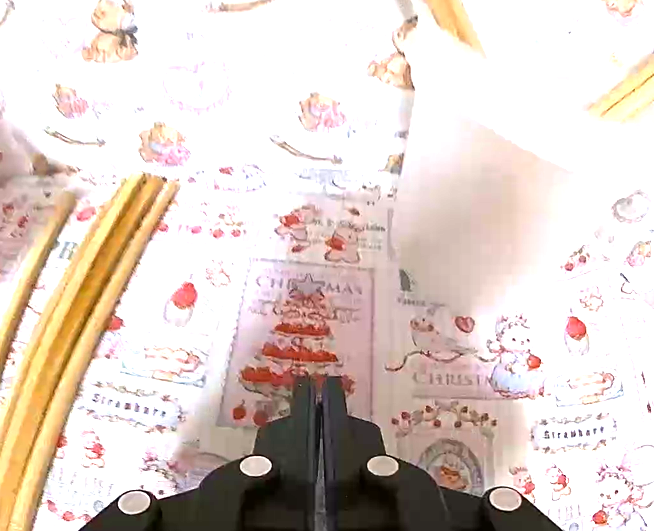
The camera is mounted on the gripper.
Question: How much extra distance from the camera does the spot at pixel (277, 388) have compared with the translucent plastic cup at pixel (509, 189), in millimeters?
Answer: Approximately 32 mm

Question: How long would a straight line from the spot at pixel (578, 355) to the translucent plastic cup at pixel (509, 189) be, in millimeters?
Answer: Approximately 99 mm

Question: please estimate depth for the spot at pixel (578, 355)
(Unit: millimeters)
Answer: Approximately 149 mm

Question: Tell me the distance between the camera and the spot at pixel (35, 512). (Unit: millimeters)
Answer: Approximately 93 mm

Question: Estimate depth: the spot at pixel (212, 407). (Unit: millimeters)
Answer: Approximately 129 mm

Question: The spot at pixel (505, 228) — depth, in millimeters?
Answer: Approximately 119 mm

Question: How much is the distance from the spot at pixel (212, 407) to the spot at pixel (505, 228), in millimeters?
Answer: Approximately 117 mm

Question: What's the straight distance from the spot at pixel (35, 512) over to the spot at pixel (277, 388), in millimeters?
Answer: Approximately 110 mm

